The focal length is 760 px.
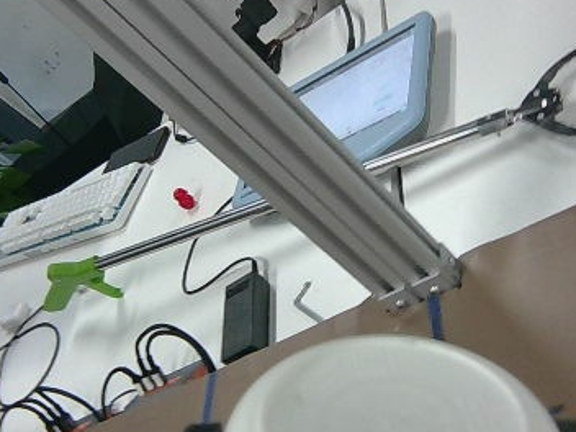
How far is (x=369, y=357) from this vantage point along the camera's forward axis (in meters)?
0.142

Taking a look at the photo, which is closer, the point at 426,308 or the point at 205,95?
the point at 205,95

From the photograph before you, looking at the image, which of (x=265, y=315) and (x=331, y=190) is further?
(x=265, y=315)

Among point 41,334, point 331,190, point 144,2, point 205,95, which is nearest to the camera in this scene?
point 144,2

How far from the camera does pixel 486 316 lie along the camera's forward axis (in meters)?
0.551

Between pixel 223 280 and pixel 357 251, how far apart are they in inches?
16.43

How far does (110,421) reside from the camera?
2.617ft

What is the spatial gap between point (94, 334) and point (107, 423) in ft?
0.991

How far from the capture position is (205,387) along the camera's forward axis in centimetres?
72.4

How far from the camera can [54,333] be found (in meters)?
1.168

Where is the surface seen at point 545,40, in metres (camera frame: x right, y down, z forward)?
(0.280, -0.191, 0.807)

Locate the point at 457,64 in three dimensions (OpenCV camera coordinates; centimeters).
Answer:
(20.1, -18.0, 88.9)

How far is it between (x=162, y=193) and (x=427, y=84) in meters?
0.504

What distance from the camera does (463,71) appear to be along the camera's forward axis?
0.872m

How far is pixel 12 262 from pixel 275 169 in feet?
3.522

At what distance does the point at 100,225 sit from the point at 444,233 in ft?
2.224

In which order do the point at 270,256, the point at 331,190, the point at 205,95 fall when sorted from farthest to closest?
the point at 270,256 → the point at 331,190 → the point at 205,95

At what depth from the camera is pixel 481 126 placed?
749 mm

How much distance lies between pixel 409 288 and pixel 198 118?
21.8 centimetres

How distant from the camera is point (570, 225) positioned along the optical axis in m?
0.546

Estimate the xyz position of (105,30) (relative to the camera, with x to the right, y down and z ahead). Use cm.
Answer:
(-10.4, -10.6, 43.5)

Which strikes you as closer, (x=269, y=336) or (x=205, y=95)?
(x=205, y=95)

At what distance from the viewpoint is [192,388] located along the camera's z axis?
73.7cm
